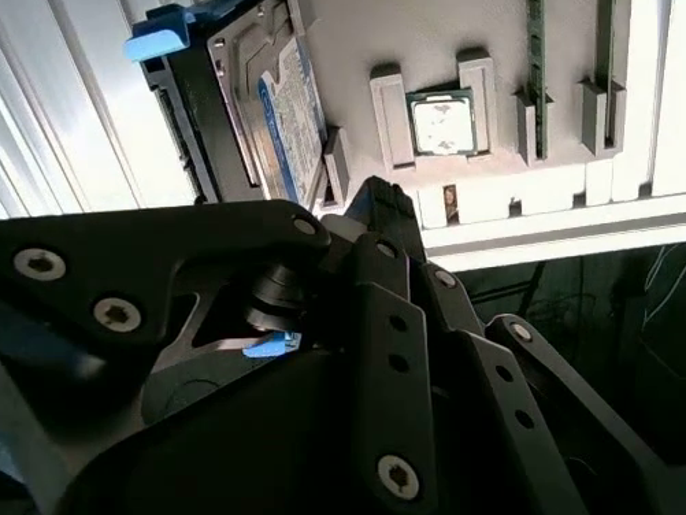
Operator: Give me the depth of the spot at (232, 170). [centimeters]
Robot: Around 17.2 cm.
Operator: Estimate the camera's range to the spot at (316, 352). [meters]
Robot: That's 0.093 m.
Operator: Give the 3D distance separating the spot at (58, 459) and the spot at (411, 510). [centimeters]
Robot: They're about 4.3 cm apart.
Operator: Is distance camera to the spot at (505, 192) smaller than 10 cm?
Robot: No.
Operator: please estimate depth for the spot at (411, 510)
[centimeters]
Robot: About 6.4 cm.
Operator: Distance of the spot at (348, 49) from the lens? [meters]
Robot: The spot at (348, 49) sits about 0.290 m away.
